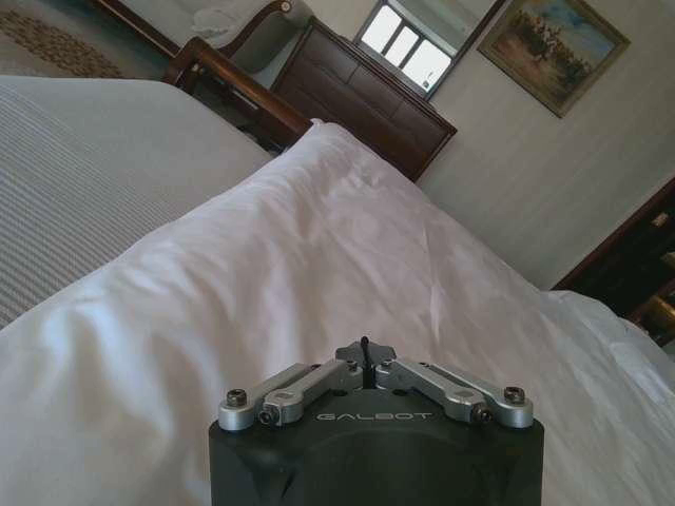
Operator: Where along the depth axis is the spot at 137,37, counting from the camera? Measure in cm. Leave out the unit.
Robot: 267.6
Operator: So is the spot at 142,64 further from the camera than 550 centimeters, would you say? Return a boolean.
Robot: False
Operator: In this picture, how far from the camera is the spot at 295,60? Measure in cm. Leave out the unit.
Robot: 264.6
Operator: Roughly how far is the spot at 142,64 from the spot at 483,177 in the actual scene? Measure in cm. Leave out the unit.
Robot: 254.2
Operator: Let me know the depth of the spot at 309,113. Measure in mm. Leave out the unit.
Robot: 2768
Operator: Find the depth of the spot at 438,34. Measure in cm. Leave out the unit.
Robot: 290.1
